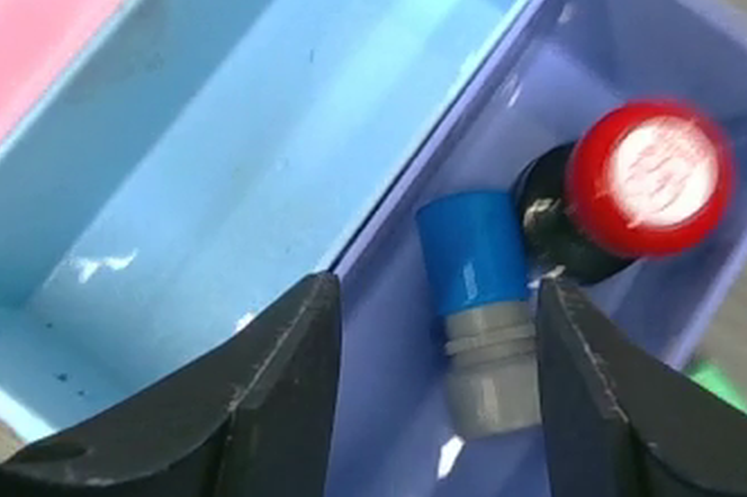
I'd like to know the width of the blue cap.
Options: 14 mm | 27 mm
27 mm
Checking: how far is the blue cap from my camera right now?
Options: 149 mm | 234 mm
234 mm
